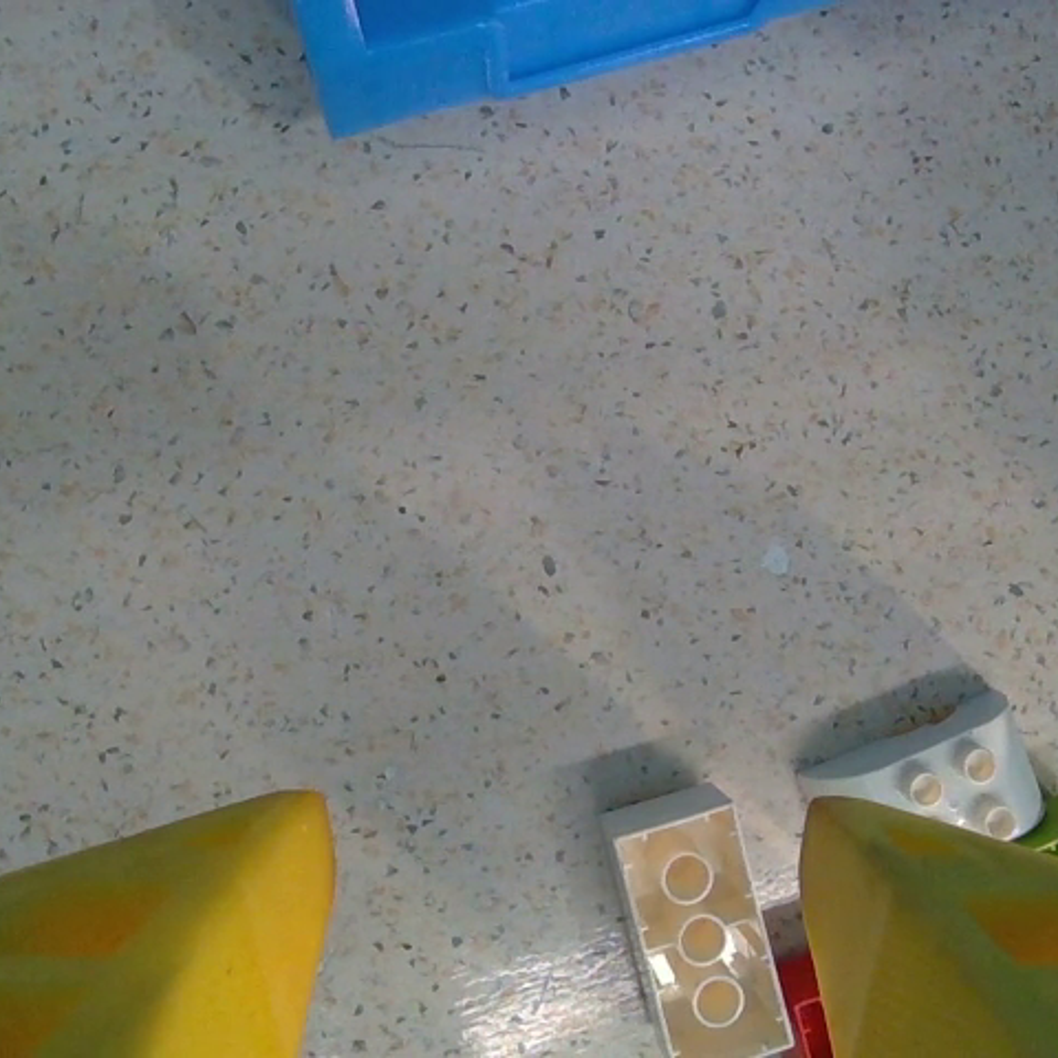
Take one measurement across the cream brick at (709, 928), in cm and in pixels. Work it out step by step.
Actual size ~ 3.2 cm
Opposite edges: (633, 948), (759, 915)
Apparent size = sqrt((759 - 633)**2 + (948 - 915)**2) = 130 px
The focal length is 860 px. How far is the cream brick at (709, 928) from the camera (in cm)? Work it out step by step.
Distance from the camera = focal length * actual size / apparent size = 860 * 3.2 / 130 = 21.2 cm
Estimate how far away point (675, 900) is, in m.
0.21
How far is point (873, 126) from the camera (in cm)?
24.6
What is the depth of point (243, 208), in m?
0.22
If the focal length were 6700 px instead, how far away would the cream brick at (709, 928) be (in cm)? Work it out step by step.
Distance from the camera = focal length * actual size / apparent size = 6700 * 3.2 / 130 = 164.9 cm
